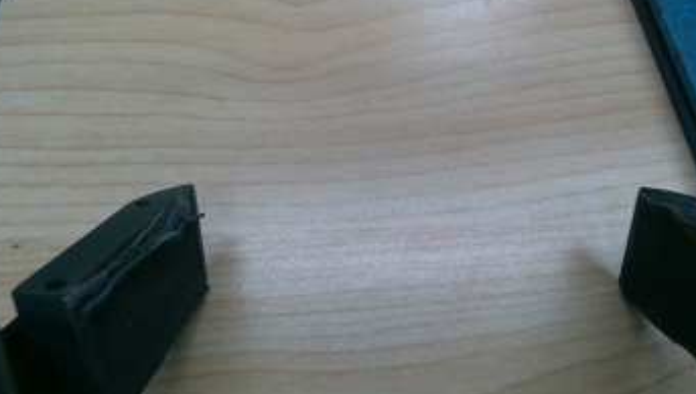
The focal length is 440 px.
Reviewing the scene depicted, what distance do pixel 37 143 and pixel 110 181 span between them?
0.025 m

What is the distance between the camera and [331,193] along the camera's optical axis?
10.7 cm

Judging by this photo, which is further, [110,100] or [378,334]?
[110,100]

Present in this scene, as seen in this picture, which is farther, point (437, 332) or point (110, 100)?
point (110, 100)

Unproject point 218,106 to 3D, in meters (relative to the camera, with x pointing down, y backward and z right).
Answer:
(-0.024, -0.119, -0.035)

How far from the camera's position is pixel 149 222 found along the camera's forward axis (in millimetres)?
73

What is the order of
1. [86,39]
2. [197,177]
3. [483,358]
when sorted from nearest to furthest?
[483,358] < [197,177] < [86,39]

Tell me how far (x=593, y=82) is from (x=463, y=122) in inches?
1.54

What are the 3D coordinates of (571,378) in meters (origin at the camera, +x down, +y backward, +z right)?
(0.037, -0.087, 0.045)

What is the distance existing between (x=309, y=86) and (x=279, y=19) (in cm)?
2.7

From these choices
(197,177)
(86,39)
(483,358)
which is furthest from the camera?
(86,39)

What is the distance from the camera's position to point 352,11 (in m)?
0.131

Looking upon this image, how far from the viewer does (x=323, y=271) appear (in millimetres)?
99

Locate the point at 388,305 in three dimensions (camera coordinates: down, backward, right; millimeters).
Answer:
(24, -95, 9)

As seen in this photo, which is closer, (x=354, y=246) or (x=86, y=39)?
(x=354, y=246)

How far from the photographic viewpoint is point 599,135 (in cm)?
11.0

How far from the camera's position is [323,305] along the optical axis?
3.78 inches

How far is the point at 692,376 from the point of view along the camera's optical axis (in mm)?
85

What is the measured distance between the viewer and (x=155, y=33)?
0.431 feet

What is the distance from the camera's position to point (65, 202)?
0.110m

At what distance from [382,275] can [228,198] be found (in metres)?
0.042
